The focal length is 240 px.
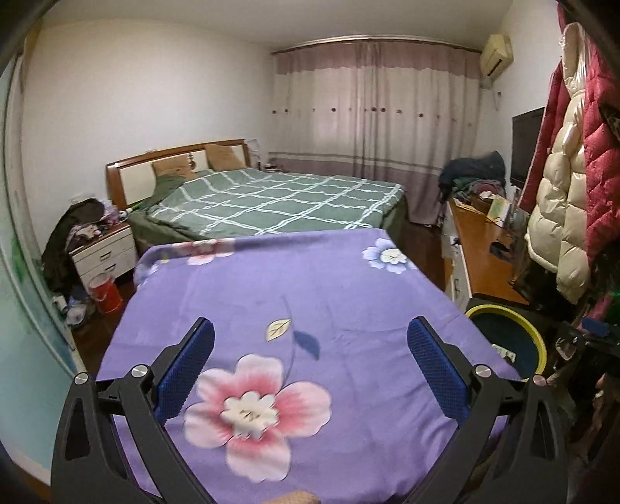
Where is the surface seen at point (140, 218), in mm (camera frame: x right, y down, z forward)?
(-1332, -297, 1553)

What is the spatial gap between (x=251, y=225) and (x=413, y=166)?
241.0 centimetres

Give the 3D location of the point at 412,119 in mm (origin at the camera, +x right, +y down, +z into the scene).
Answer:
(1324, -1713, 2453)

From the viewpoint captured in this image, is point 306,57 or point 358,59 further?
point 306,57

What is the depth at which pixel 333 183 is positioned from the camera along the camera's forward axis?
2.170 m

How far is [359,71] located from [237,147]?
1.973 meters

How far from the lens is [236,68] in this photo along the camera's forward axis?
242.6 centimetres

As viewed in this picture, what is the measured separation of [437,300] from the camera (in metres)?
0.395

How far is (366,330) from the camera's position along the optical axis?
34.6 cm

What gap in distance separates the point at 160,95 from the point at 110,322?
2.218 metres

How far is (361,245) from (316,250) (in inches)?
4.50

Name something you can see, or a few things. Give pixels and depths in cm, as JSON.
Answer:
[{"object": "bin", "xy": [500, 308], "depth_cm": 42.1}, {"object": "green checked cover", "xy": [271, 202], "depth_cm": 164.8}, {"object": "nightstand", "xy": [103, 254], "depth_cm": 134.8}, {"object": "purple cloth", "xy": [310, 295], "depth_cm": 42.7}, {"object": "red bucket", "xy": [105, 297], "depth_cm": 124.0}]

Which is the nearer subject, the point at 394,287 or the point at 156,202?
the point at 394,287

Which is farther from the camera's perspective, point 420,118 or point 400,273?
point 420,118

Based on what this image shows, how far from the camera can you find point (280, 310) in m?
0.389

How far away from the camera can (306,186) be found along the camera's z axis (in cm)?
209.5

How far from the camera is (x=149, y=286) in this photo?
435 mm

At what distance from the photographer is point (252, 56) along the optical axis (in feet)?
8.291
